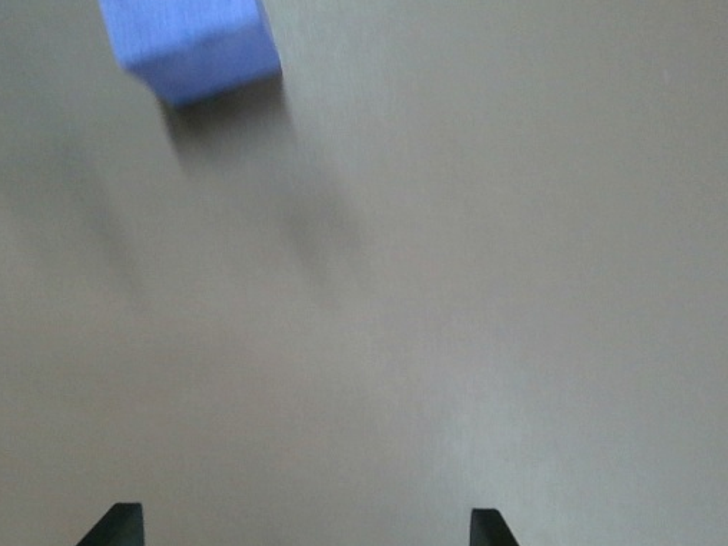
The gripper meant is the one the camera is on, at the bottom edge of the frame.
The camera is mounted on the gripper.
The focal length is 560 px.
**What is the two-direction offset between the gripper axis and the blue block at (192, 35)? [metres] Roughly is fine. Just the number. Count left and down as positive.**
0.05, -0.17

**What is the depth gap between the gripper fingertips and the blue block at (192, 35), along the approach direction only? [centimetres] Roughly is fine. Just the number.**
6

